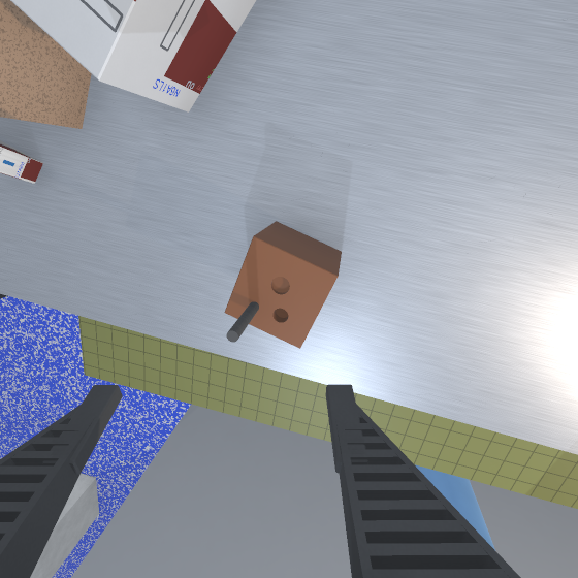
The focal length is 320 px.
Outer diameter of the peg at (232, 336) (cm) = 0.7
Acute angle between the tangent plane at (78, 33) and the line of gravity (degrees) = 90
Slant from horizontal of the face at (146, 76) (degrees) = 90
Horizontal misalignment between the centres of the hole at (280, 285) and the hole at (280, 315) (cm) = 2.2
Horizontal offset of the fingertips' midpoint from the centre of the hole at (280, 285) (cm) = 0.8
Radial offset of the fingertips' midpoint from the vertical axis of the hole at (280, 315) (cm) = 1.5
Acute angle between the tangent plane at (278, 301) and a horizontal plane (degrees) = 0
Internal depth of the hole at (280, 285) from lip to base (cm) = 0.3
